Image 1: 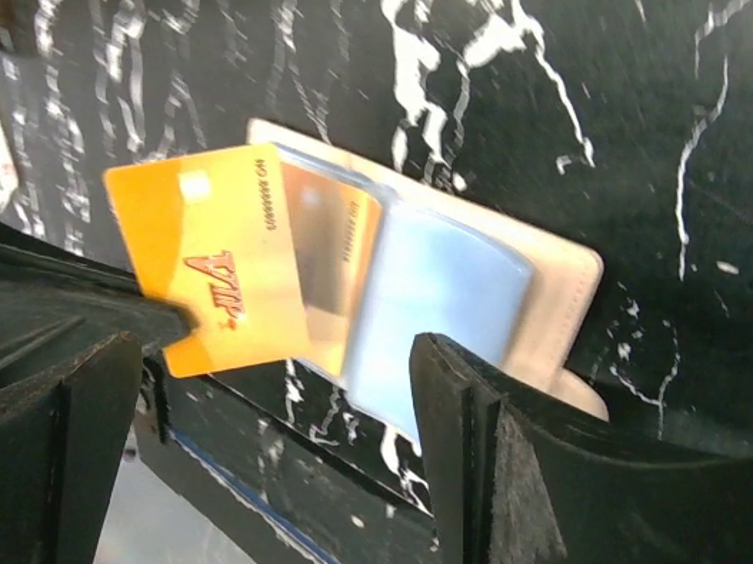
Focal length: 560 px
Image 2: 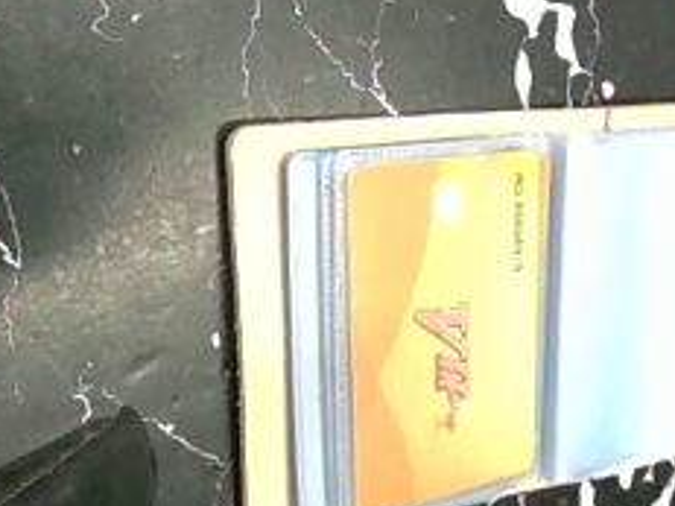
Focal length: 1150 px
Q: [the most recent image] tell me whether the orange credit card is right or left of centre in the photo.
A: right
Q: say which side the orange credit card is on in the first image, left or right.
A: left
